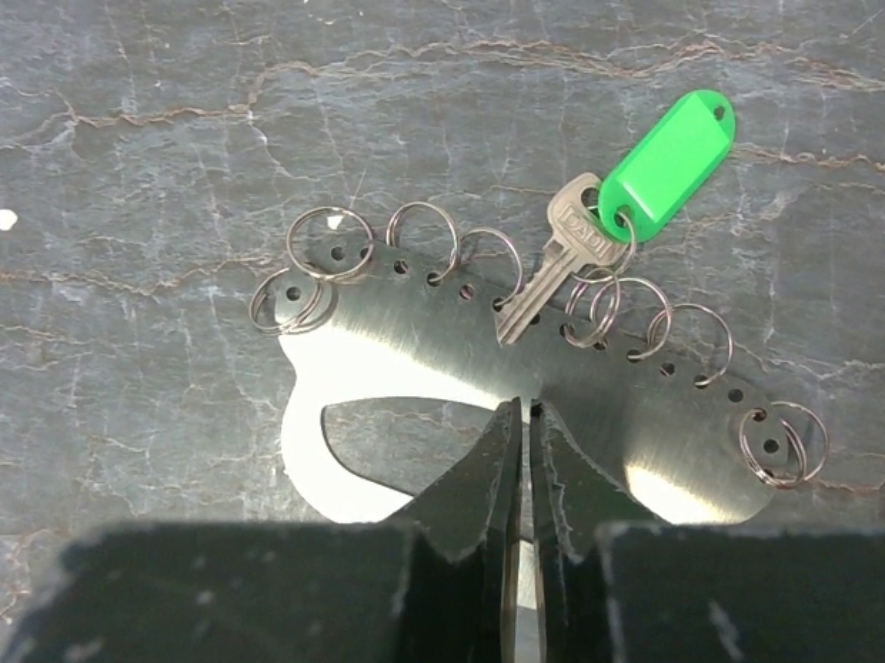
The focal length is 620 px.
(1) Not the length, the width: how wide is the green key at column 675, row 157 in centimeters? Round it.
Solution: 2 centimetres
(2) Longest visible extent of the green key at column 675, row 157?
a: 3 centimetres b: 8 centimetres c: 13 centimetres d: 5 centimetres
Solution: d
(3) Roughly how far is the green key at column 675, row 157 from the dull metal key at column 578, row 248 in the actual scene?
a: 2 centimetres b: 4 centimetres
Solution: b
